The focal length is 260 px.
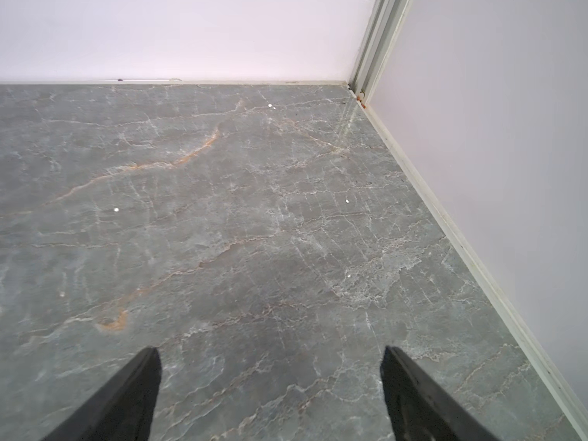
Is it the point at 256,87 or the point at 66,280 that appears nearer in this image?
the point at 66,280

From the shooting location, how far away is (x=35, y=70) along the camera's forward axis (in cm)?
29.4

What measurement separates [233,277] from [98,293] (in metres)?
0.101

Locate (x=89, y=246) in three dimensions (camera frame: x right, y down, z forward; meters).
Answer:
(-0.169, 0.020, 0.199)

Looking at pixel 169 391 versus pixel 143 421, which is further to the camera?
pixel 169 391

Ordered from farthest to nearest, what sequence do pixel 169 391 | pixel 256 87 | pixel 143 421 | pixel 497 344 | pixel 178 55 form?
pixel 256 87
pixel 178 55
pixel 497 344
pixel 169 391
pixel 143 421

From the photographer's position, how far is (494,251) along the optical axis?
27.9 centimetres

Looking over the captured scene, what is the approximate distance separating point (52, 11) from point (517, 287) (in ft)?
1.823

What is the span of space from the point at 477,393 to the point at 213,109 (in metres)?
0.370

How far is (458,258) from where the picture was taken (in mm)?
270

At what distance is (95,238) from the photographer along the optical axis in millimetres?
204

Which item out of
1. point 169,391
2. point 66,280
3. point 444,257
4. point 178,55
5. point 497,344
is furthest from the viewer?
point 178,55

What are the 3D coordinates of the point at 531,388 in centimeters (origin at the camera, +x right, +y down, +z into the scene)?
(17.2, 11.5, 21.2)

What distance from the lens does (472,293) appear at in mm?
250

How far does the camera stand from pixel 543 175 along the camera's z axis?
0.246 meters

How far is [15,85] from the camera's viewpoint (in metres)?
0.292

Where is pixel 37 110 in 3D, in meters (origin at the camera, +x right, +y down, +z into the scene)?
(-0.302, -0.121, 0.276)

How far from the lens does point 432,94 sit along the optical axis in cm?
33.0

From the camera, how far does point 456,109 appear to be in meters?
0.308

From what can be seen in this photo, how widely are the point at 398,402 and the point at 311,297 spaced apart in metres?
0.123

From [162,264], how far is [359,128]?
0.971 ft

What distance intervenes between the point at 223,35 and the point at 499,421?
45.3 cm
